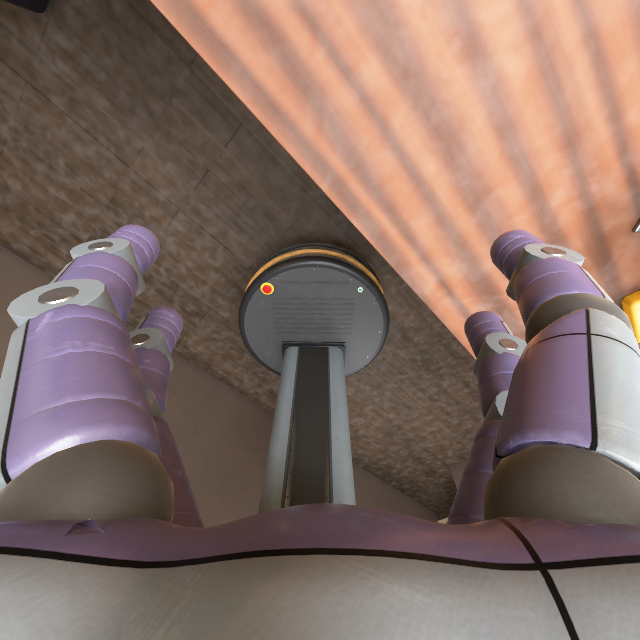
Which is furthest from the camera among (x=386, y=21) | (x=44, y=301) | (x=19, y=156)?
(x=19, y=156)

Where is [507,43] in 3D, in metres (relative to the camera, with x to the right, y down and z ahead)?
(0.193, -0.285, 0.305)

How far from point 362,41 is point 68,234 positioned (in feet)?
4.638

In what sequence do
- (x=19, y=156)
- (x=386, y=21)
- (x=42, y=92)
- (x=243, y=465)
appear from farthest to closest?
(x=243, y=465) > (x=19, y=156) > (x=42, y=92) > (x=386, y=21)

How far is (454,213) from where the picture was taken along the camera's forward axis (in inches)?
15.77

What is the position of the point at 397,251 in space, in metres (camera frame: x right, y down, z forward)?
(0.113, -0.100, 0.432)

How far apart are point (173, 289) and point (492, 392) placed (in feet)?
4.770

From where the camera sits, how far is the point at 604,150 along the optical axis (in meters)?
0.358

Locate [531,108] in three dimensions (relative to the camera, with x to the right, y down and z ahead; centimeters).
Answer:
(24.0, -24.0, 33.5)

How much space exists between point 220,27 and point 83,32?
39.24 inches

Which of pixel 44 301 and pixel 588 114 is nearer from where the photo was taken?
pixel 44 301

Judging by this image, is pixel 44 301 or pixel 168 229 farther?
pixel 168 229

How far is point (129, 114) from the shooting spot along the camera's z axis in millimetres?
986

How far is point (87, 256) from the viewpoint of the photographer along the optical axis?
0.331 feet

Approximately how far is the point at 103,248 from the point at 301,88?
1.059 ft

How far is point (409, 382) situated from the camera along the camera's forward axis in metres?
1.679

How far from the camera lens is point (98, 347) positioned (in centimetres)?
6.3

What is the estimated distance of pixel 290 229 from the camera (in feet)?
3.926

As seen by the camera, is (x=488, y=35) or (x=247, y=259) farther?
(x=247, y=259)

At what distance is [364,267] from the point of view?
1098 mm

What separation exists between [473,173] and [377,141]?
0.424 feet

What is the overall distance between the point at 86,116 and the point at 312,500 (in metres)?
1.378

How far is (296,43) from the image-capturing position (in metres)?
0.306
